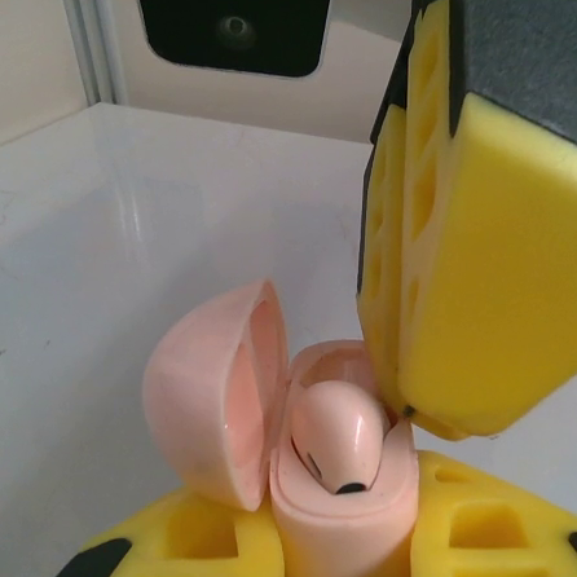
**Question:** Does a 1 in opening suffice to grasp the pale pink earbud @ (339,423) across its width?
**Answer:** Yes

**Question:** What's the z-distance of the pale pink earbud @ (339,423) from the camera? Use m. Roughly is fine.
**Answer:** 0.07 m

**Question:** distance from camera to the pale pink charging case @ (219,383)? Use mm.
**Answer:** 62 mm

